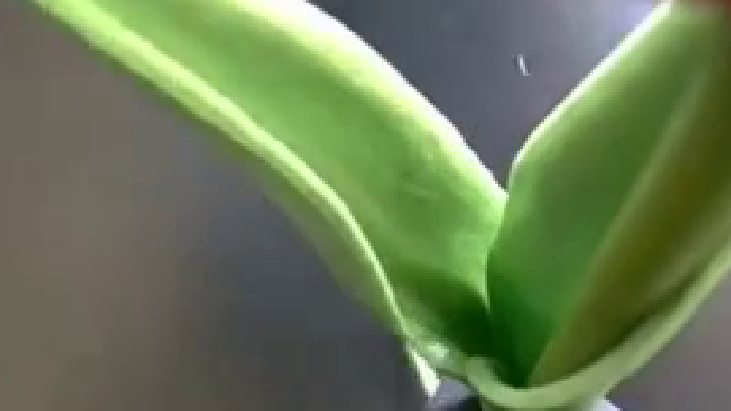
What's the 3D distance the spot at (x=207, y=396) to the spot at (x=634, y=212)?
21.8 centimeters
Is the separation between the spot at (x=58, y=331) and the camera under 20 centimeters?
no
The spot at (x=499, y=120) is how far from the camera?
34.7 centimeters
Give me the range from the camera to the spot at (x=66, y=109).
34.2 centimeters
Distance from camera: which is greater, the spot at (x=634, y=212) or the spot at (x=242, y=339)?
the spot at (x=242, y=339)
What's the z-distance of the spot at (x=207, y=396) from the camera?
27.8 centimeters
